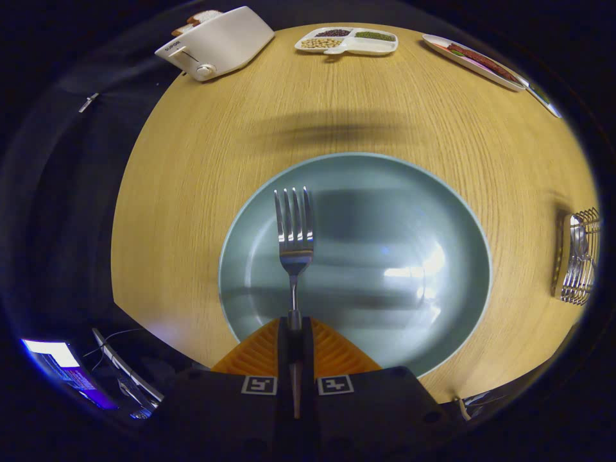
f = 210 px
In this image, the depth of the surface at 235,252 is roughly 17 cm.
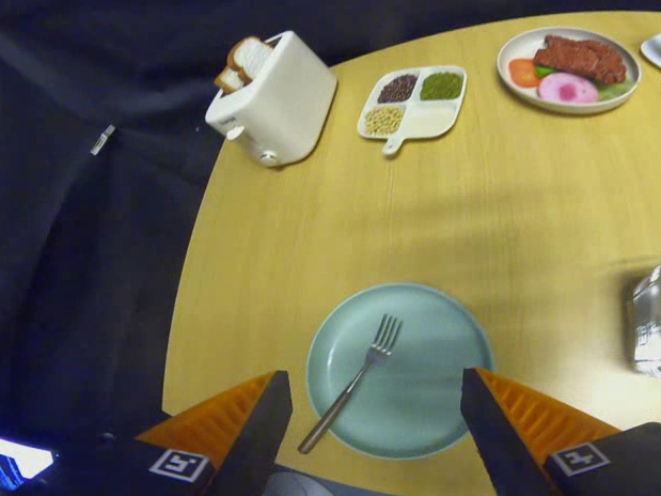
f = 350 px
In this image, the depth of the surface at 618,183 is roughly 27 cm.
